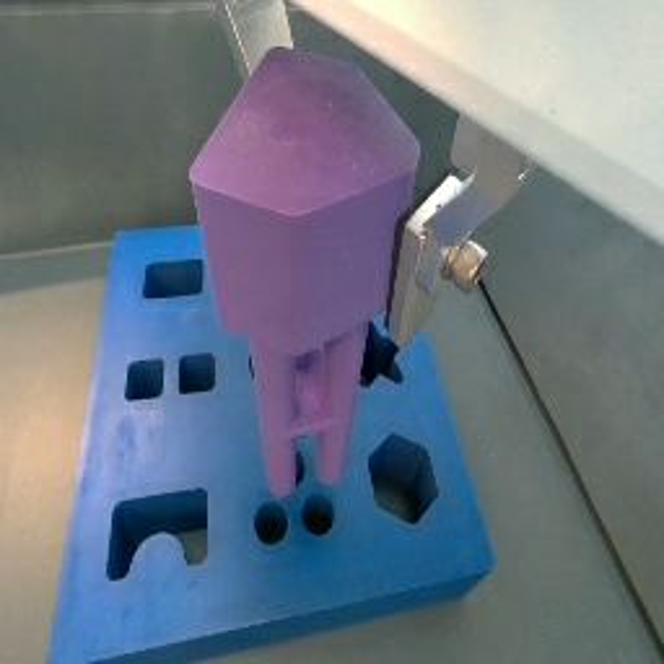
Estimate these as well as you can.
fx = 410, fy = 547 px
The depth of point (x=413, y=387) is 27.6 cm.
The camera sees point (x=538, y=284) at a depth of 35.8 cm.
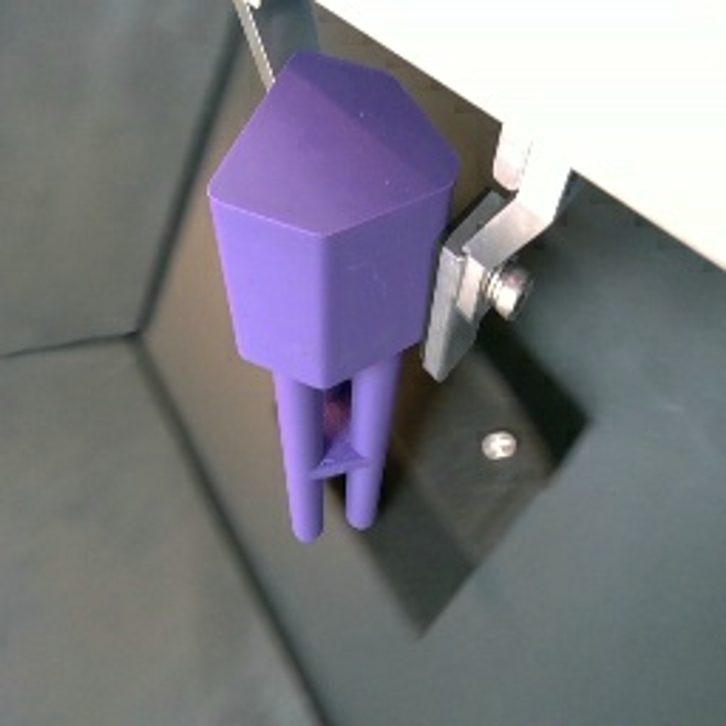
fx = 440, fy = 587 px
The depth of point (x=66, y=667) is 30.8 cm.
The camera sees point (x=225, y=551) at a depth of 33.1 cm.
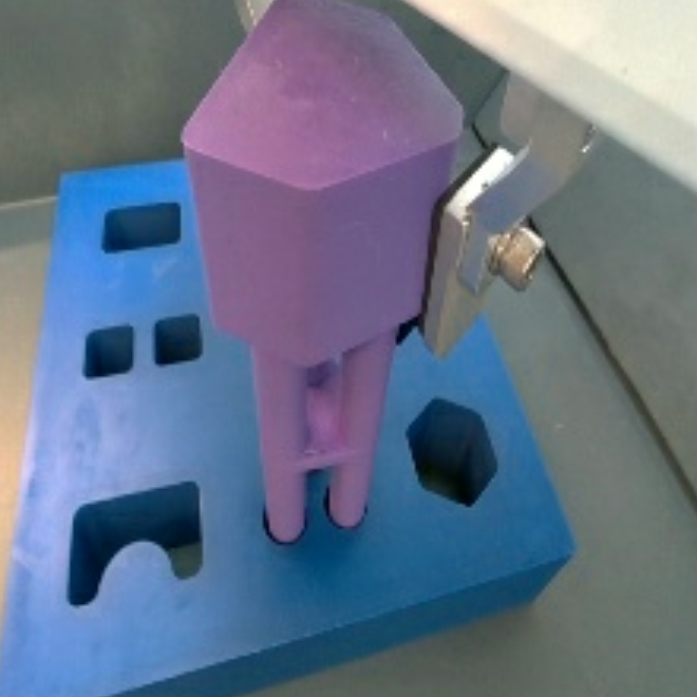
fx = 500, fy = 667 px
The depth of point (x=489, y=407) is 24.5 cm.
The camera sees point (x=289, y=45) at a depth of 12.1 cm.
